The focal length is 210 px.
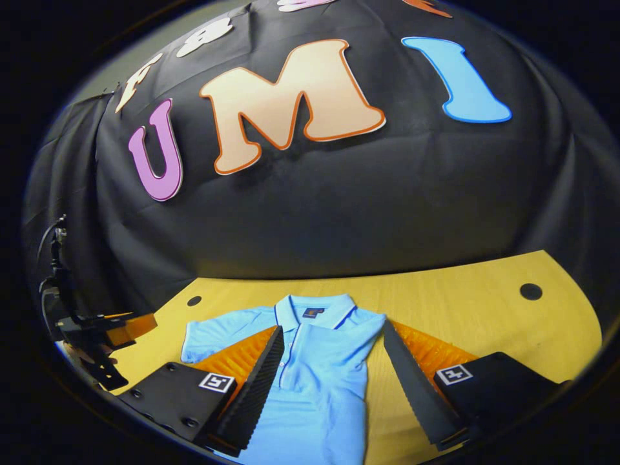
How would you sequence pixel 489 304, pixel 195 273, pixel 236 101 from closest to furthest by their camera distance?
pixel 489 304 < pixel 236 101 < pixel 195 273

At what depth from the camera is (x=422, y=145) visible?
30.7 cm

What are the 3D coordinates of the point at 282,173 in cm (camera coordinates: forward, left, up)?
(39.6, 5.6, 13.3)

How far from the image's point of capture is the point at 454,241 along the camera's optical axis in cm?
37.8

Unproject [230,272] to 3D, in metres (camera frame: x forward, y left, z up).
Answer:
(0.600, 0.250, -0.137)

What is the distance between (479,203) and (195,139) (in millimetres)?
653

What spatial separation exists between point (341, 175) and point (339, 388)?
406 mm

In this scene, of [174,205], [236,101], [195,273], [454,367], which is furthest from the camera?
[195,273]

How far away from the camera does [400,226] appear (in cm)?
39.6

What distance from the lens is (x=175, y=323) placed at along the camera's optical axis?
0.421 meters

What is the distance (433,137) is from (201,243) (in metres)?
0.653

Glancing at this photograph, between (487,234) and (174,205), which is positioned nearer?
(487,234)

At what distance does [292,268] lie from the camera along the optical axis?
53.0cm

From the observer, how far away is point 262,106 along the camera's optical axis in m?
0.333

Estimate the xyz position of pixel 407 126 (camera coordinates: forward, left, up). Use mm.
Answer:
(297, -170, 221)

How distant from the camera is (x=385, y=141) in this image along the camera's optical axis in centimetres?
32.3

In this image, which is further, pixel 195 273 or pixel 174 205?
pixel 195 273

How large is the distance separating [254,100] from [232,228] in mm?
347

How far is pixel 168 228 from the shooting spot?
0.549 metres

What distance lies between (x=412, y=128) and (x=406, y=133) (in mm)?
16

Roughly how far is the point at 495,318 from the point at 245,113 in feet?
2.115

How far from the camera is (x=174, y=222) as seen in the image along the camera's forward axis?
1.738 feet

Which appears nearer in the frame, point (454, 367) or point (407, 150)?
point (454, 367)
